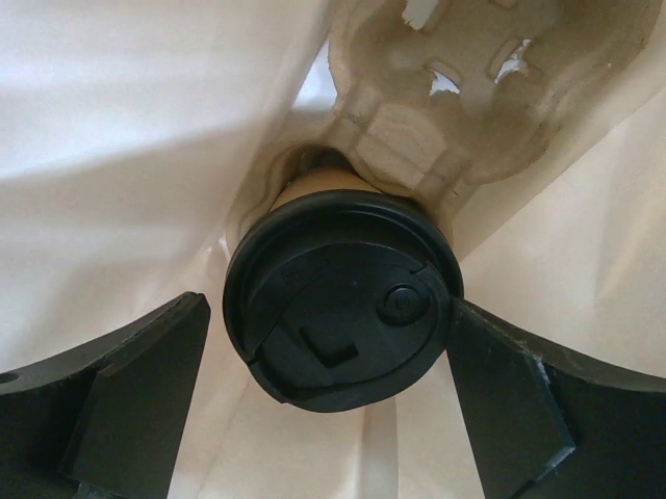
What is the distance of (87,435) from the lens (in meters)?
0.075

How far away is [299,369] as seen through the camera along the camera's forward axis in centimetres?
14.7

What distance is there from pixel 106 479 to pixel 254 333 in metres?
0.062

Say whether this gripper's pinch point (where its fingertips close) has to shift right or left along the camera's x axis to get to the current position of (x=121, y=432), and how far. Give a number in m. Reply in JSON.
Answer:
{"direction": "left", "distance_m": 0.042}

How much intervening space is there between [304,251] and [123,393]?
2.48 inches

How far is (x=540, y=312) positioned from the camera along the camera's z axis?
23.4 cm

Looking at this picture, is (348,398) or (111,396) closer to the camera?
(111,396)

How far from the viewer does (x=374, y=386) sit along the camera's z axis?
0.488 feet

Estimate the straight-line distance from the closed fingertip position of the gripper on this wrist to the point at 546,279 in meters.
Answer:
0.143

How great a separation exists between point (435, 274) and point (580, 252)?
127 millimetres

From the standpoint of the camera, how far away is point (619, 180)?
19.5 centimetres

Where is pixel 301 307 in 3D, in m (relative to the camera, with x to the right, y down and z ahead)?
(-0.011, 0.019, 0.137)

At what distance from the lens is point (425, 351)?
0.141m

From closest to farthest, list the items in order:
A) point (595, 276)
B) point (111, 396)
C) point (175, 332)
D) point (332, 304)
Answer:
point (111, 396) < point (175, 332) < point (332, 304) < point (595, 276)

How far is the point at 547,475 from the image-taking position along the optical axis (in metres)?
0.080

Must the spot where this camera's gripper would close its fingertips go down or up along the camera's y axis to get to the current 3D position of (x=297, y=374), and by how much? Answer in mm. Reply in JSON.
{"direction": "down", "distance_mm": 26}

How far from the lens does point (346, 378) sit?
0.148m

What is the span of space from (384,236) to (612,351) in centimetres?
18.8

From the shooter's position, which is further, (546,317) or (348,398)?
(546,317)

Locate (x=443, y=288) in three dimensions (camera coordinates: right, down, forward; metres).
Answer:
(0.036, 0.012, 0.134)

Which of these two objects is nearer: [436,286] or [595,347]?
[436,286]

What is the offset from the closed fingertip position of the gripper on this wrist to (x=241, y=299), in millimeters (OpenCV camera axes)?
(-29, -2, -8)

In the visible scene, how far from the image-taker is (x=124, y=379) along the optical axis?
88 mm

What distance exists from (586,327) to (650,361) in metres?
0.042

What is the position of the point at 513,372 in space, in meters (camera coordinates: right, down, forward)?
(0.041, 0.028, 0.094)

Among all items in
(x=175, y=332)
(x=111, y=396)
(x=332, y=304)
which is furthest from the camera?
(x=332, y=304)
